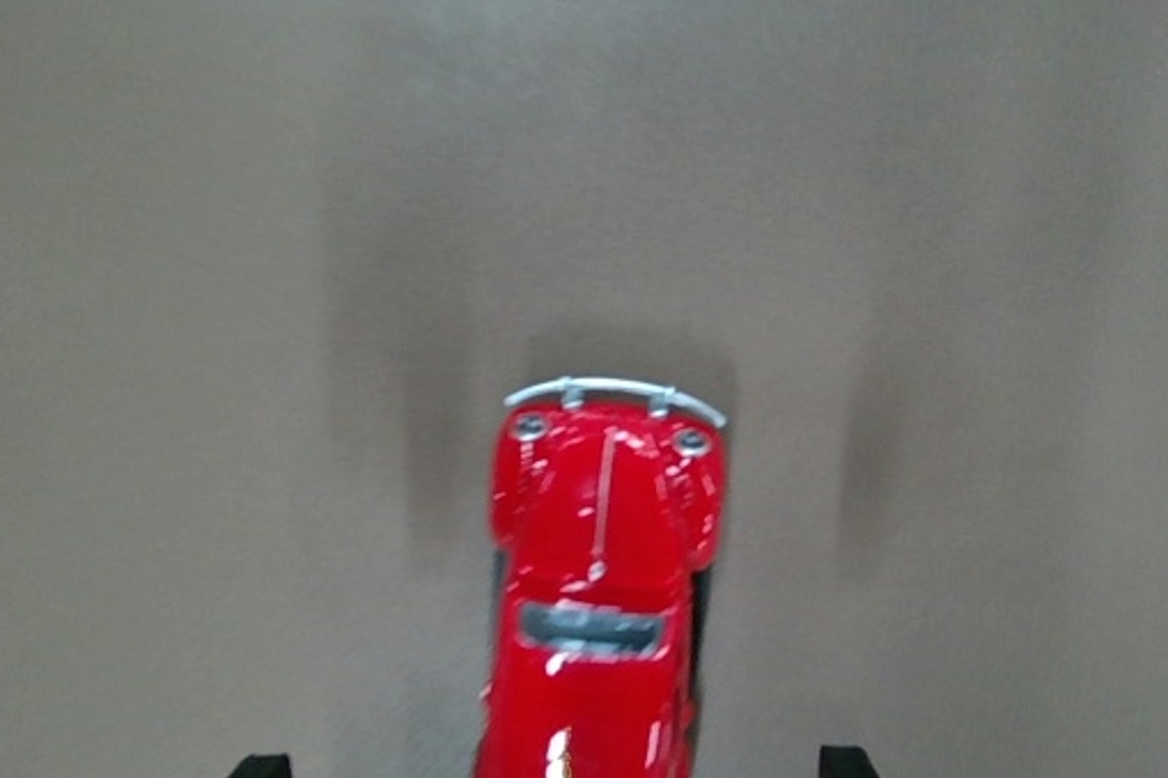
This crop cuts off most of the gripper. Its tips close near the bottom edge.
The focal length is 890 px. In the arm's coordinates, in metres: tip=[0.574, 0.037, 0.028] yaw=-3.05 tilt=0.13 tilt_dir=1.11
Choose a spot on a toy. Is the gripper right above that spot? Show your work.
Toy: at (595, 652)
Where the gripper would land: (561, 768)
Offset right in the image ≈ 0.006 m
Offset up in the image ≈ 0.024 m
Image right, in the arm's axes = (cos(yaw), sin(yaw)) = (cos(-3.05), sin(-3.05)) = (-0.996, -0.091)
Image up, in the arm's axes = (-sin(yaw), cos(yaw)) = (0.091, -0.996)
Move = offset right * image right + offset up * image up = 0.006 * (-0.996, -0.091) + 0.024 * (0.091, -0.996) = (-0.004, -0.024) m
Goal = tip + move = (0.574, 0.037) + (-0.004, -0.024) = (0.570, 0.013) m
Distance to move = sqrt((-0.004)^2 + (-0.024)^2) = 0.024 m
Lined up (within 0.02 m)? 0.024 >= 0.02, so no
